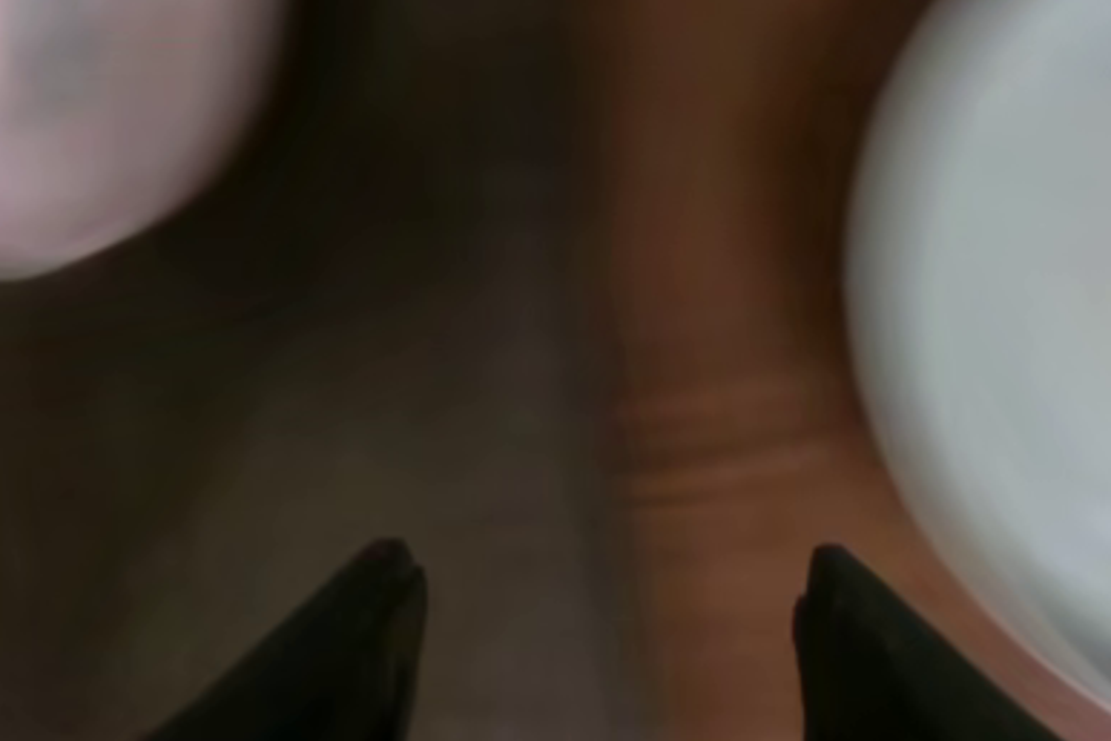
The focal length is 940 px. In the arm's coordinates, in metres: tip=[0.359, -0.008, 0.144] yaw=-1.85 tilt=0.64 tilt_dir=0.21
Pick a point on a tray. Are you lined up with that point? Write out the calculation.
Tray: at (354, 280)
Where the gripper would land if lowered straight down: (802, 457)
Gap right in the picture ≈ -0.135 m
Gap up in the picture ≈ 0.049 m
Picture right, in the arm's axes = (cos(yaw), sin(yaw)) = (cos(-1.85), sin(-1.85)) = (-0.276, -0.961)
Picture up, in the arm's axes = (-sin(yaw), cos(yaw)) = (0.961, -0.276)
Move = gap right × picture right + gap up × picture up = -0.135 × (-0.276, -0.961) + 0.049 × (0.961, -0.276) = (0.084, 0.116) m
Goal = tip + move = (0.359, -0.008) + (0.084, 0.116) = (0.443, 0.108) m
Length of the move = √(0.084² + 0.116²) = 0.143 m
Lined up (within 0.02 m)? 0.143 ≥ 0.02, so no
